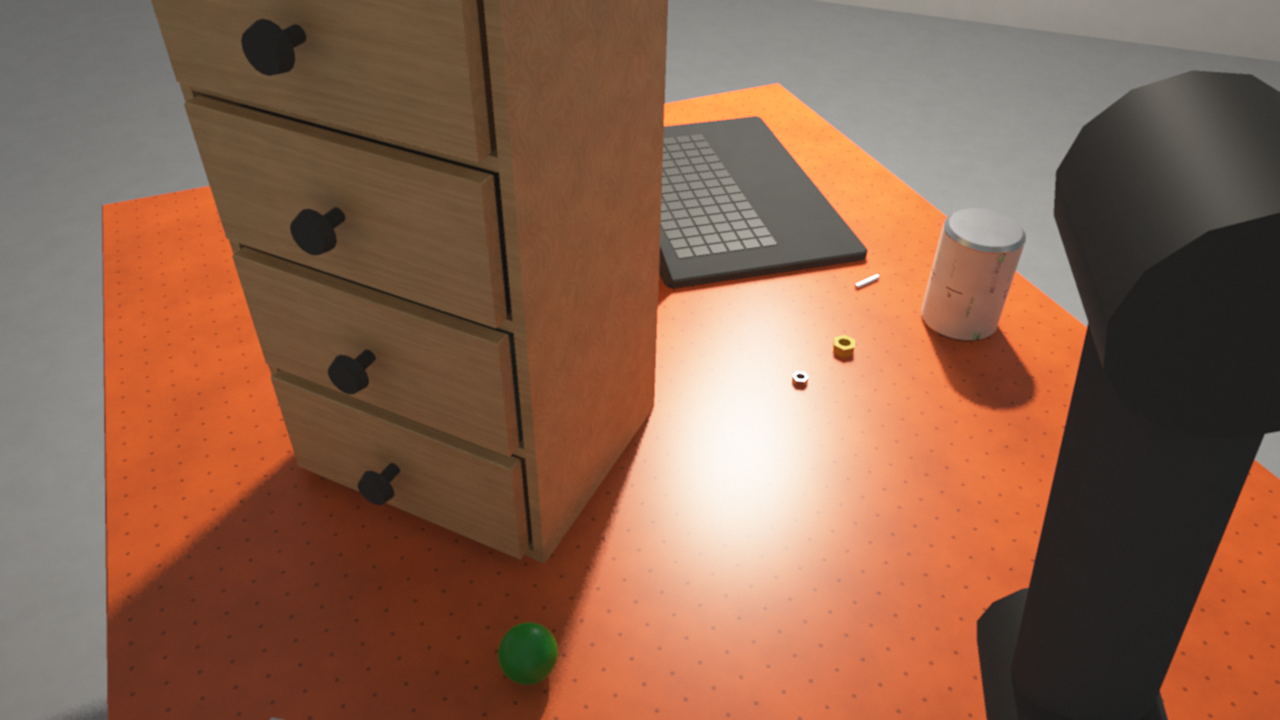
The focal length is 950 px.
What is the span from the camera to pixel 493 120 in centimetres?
49.5

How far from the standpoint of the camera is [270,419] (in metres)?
0.827

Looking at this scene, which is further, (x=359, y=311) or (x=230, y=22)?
(x=359, y=311)

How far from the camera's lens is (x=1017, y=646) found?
42.5 centimetres

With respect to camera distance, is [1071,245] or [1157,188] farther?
[1071,245]

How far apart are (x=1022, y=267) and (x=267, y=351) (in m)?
2.031

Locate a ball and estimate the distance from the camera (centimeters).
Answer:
(527, 653), 61.3 centimeters

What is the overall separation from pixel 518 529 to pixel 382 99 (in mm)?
322

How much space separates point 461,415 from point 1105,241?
0.441 metres

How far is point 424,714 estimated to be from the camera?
0.619m

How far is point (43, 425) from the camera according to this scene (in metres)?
1.846

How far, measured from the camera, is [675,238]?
3.390ft

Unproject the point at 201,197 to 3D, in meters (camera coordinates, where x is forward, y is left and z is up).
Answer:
(1.107, 0.512, 0.190)

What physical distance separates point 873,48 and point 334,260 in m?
3.098

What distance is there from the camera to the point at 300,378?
2.321 feet

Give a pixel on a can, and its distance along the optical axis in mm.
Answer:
[972, 273], 870 mm

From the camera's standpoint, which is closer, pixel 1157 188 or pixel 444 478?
pixel 1157 188

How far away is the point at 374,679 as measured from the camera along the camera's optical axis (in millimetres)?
638

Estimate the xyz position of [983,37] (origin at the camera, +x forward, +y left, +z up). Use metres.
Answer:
(3.424, -1.240, 1.164)
